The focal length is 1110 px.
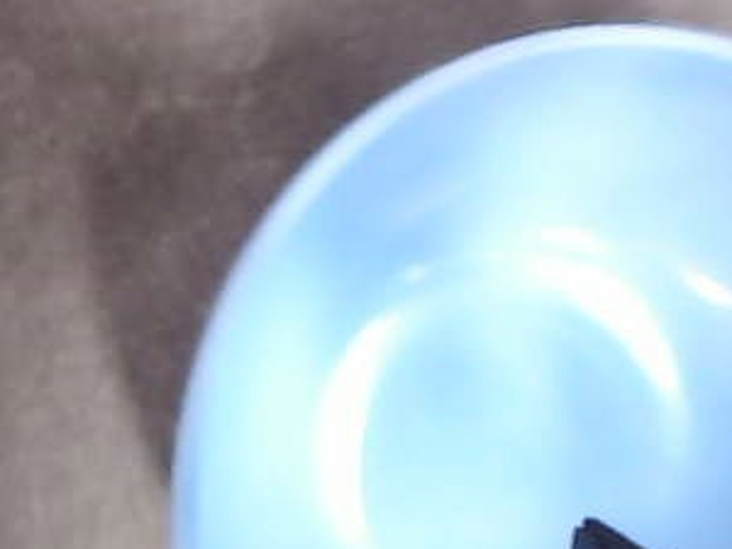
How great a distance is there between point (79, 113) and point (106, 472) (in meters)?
0.062

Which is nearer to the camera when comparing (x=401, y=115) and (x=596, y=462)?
(x=401, y=115)

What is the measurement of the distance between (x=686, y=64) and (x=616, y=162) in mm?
23

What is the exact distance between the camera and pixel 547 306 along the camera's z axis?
0.659 feet

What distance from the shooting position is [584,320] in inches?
7.98

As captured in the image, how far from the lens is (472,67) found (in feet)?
0.505

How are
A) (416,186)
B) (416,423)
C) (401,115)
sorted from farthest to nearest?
(416,423) > (416,186) > (401,115)

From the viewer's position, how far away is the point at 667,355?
0.205 meters

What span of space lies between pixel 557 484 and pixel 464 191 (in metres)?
0.057

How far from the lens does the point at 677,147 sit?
0.597ft

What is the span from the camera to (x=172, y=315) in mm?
192

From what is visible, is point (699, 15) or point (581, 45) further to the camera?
point (699, 15)

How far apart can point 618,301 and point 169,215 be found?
0.081m

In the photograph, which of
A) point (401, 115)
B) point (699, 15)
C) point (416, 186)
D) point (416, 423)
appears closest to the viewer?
point (401, 115)

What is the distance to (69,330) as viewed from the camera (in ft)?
0.611

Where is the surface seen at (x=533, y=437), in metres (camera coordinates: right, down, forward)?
(0.030, 0.029, 0.201)

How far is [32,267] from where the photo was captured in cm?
18.5

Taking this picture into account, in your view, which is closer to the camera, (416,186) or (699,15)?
(416,186)

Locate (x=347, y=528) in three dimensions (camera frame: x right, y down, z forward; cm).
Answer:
(-0.3, 4.4, 19.1)

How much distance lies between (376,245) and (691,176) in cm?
5.2

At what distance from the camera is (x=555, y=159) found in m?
0.183

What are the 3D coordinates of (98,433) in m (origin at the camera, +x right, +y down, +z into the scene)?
(-0.046, 0.027, 0.187)

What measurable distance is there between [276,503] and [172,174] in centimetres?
6.0
